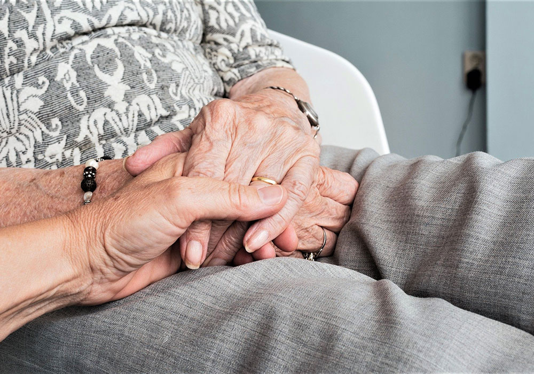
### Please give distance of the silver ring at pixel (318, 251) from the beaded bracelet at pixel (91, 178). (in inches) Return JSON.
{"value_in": 7.0}

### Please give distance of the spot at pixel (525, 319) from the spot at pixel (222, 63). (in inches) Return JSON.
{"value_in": 16.0}

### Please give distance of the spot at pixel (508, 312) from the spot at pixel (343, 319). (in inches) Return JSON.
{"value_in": 4.2}

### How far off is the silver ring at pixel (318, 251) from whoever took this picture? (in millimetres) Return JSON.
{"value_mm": 578}

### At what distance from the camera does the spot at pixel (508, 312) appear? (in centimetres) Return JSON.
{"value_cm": 45.4}

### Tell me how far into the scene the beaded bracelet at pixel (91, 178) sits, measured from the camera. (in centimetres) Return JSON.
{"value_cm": 53.8}

